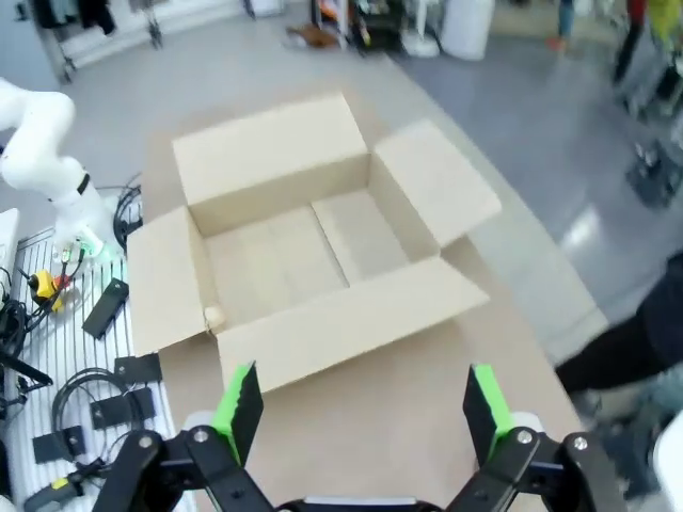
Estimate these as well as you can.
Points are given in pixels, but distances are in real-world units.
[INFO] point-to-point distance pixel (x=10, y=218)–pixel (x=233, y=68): 2.25 metres
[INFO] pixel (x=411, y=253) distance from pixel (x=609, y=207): 1.83 metres
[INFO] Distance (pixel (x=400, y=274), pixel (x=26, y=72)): 3.84 metres
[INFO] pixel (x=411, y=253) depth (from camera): 0.63 metres
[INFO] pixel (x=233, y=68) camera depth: 2.66 metres
